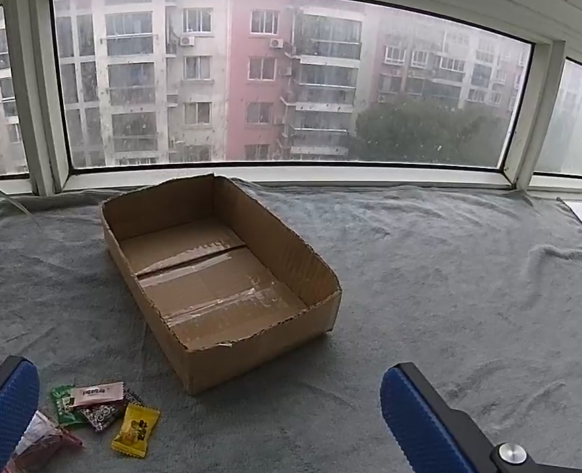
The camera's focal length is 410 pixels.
Input: Need depth of the yellow candy at <136, 431> from the camera. Answer in cm.
Output: 28.4 cm
Input: For this image, is the spot at <443, 156> less than 30 cm away from the camera? Yes or no?
Output: no
Input: Camera distance of the pink-white wrapper at <97, 394>? Answer in cm.
Output: 30.0 cm
Input: Work out whether the spot at <133, 230> or the spot at <527, 60> is the more distant one.
Output: the spot at <527, 60>
Input: closer one? the empty cardboard box at <306, 250> / the spot at <201, 459>
Output: the spot at <201, 459>
Input: depth from camera for the spot at <228, 17>
Answer in cm.
Output: 51.7 cm
Input: Less than 100 cm from the camera: is that where the spot at <316, 14> is? Yes or no?
Output: yes
Input: distance the empty cardboard box at <306, 250> and the spot at <201, 459>
Answer in cm.
Output: 22.9 cm
